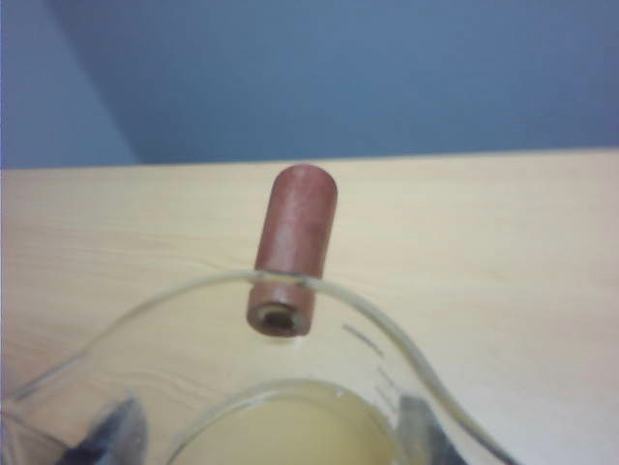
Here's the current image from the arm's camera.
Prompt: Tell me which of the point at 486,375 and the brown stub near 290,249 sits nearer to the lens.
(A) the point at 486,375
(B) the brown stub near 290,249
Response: B

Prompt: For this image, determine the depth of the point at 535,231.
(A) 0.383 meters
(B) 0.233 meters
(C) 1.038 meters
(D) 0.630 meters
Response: A

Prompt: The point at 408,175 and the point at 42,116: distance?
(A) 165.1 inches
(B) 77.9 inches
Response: B

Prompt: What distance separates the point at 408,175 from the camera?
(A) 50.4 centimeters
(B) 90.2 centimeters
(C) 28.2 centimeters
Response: A

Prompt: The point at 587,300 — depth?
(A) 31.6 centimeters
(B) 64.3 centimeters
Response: A

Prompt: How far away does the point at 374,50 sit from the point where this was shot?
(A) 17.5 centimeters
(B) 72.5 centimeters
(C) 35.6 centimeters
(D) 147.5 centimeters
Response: D

